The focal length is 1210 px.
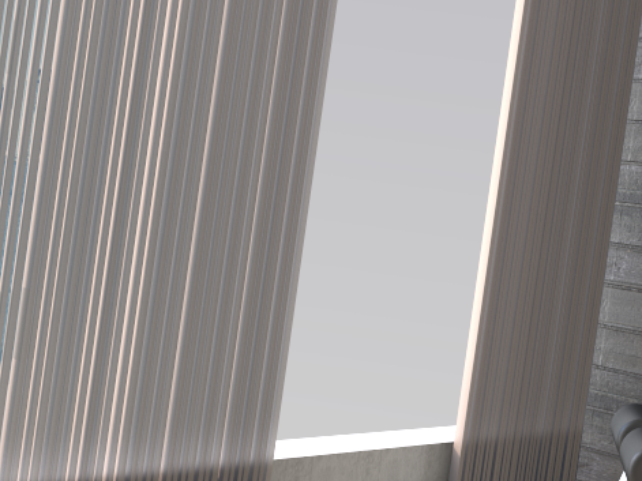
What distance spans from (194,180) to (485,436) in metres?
1.69

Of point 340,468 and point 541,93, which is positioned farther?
point 541,93

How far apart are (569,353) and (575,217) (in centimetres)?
51

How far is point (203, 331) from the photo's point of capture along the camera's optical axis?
10.2 feet

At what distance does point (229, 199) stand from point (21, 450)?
2.70 feet

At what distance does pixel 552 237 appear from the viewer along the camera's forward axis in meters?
4.34

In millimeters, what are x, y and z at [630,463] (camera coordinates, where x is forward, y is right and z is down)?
(1676, 426, 307)

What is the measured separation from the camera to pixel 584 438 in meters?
3.72

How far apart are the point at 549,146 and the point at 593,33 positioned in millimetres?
490

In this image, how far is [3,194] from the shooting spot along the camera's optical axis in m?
2.61

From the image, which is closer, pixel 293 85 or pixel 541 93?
pixel 293 85

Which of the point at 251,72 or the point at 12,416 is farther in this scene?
the point at 251,72

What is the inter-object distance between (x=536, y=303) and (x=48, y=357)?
2082mm

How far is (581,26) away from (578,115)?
0.32 meters

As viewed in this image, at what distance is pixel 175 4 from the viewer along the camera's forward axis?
9.51 ft

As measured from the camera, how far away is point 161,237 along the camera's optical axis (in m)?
2.98

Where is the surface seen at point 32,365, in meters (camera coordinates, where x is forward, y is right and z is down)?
(2.72, -0.65, 0.28)

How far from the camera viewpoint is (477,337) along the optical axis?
407cm

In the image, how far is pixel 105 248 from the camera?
2.83m

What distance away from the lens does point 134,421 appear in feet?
9.85

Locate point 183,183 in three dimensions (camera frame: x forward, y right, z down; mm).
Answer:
(3034, -346, -144)

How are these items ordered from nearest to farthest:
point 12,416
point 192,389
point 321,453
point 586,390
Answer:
point 12,416 → point 192,389 → point 321,453 → point 586,390

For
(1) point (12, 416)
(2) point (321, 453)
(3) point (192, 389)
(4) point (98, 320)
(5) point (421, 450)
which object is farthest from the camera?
(5) point (421, 450)
